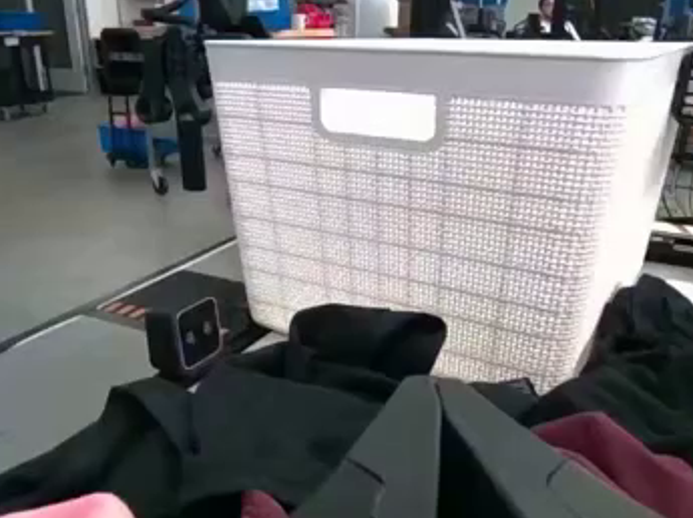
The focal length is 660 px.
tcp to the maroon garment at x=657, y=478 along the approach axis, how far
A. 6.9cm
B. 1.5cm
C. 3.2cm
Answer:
A
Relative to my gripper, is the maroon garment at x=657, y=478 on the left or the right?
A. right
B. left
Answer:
A
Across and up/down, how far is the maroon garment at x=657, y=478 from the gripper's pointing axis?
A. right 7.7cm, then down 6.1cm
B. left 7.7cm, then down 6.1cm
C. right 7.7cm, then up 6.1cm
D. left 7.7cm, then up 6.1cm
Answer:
A
